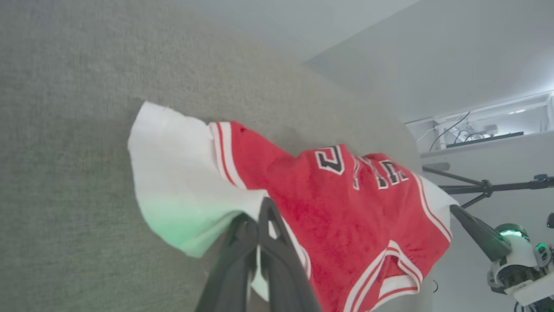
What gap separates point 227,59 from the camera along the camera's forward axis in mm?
217

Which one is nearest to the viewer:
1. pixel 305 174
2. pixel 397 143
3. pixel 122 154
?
pixel 122 154

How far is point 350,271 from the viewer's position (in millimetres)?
213

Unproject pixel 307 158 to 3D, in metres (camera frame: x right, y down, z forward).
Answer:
(0.024, 0.002, 0.210)

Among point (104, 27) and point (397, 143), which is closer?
point (104, 27)

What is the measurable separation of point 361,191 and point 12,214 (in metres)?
0.238

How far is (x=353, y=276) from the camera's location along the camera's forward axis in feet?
0.700

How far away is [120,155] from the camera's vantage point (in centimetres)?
14.6

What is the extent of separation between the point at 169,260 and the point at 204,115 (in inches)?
4.01

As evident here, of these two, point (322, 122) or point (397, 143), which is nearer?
point (322, 122)

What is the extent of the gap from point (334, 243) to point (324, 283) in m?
0.032

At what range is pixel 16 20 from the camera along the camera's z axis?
122 mm

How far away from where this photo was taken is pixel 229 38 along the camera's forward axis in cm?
22.5

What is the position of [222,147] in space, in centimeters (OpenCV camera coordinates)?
(-3.6, -0.5, 16.7)

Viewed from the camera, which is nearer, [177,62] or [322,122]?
[177,62]

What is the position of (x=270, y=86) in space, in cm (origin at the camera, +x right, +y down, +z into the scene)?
(-0.6, -6.6, 24.8)

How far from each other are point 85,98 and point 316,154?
0.162m

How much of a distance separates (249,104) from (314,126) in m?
0.088

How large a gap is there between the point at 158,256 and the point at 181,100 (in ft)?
0.342

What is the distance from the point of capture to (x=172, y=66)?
0.179 m

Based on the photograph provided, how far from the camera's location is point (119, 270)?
0.449 ft

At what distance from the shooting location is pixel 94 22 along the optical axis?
149mm

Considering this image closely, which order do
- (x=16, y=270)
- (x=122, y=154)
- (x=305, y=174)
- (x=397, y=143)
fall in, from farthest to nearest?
(x=397, y=143) > (x=305, y=174) > (x=122, y=154) > (x=16, y=270)
